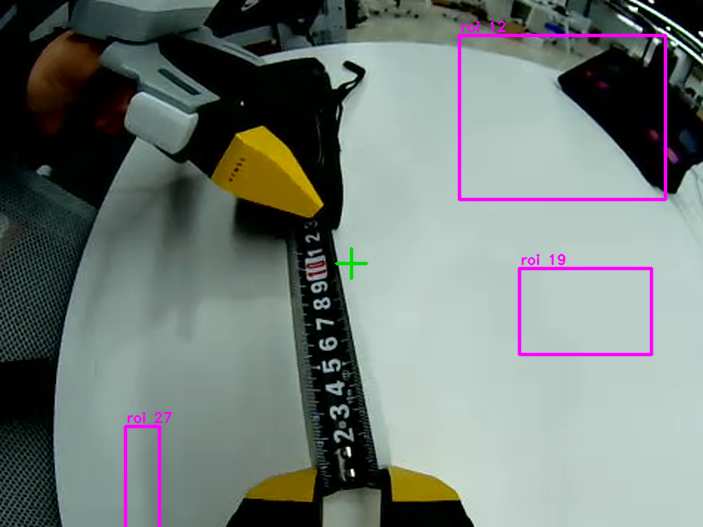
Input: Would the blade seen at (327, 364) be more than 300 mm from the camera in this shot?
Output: No.
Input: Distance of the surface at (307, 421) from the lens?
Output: The surface at (307, 421) is at a depth of 124 mm.
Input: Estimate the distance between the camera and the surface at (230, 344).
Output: Along the camera's viewing axis, the surface at (230, 344) is 147 mm out.
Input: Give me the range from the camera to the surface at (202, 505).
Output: The camera is separated from the surface at (202, 505) by 101 mm.
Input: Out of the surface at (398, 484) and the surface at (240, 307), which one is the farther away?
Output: For the surface at (398, 484) versus the surface at (240, 307), the deeper object is the surface at (240, 307).
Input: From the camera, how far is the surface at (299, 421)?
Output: The surface at (299, 421) sits 126 mm from the camera.
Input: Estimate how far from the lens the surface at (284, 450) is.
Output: The range from the camera to the surface at (284, 450) is 118 mm.
